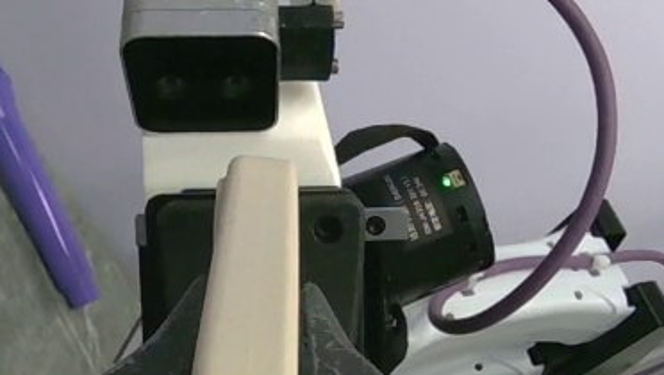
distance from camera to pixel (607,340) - 47.7 centimetres.
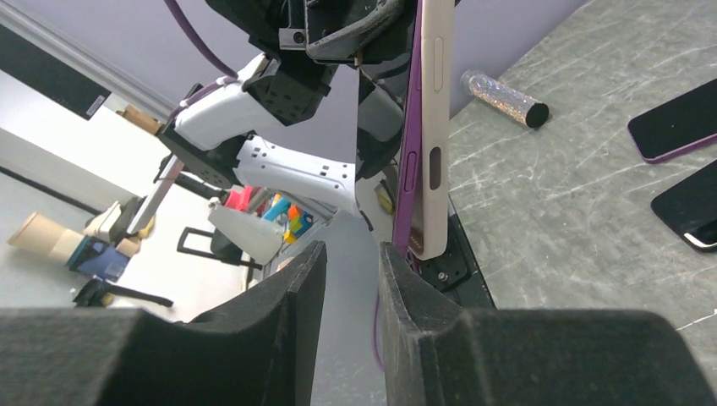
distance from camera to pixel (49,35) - 59.1 centimetres.
